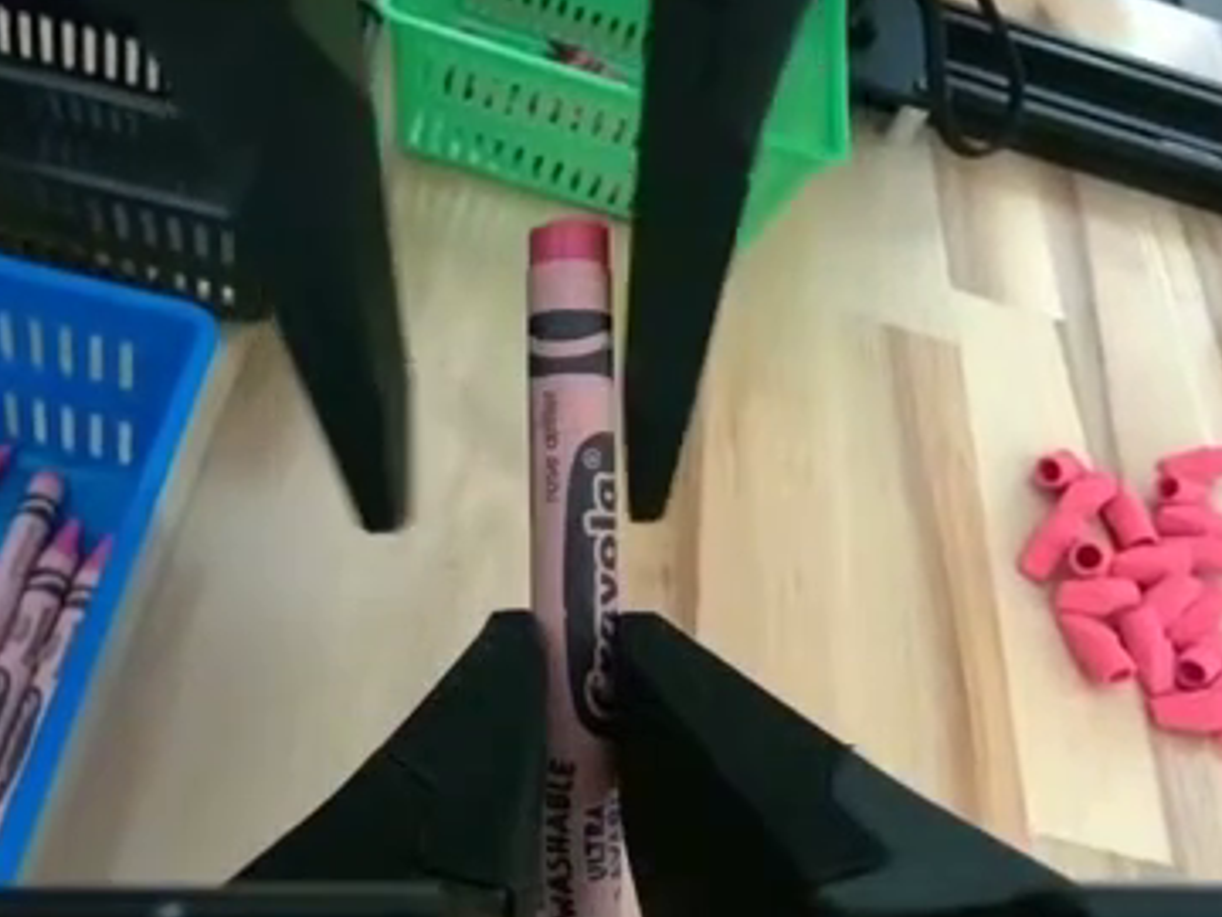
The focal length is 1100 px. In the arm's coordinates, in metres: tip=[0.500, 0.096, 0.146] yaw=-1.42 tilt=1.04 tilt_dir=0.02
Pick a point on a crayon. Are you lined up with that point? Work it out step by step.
Crayon: at (575, 582)
Spot straight below the gripper: (595, 652)
Error right in the picture: about -0.004 m
Error up in the picture: about 0.004 m
Picture right, in the arm's axes = (cos(yaw), sin(yaw)) = (cos(-1.42), sin(-1.42)) = (0.150, -0.989)
Picture up, in the arm's axes = (-sin(yaw), cos(yaw)) = (0.989, 0.150)
Move = error right * picture right + error up * picture up = -0.004 * (0.150, -0.989) + 0.004 * (0.989, 0.150) = (0.003, 0.005) m
New position = tip + move = (0.500, 0.096) + (0.003, 0.005) = (0.503, 0.101) m
Distance to move = sqrt(0.003^2 + 0.005^2) = 0.006 m
Lined up (within 0.02 m)? 0.006 < 0.02, so yes
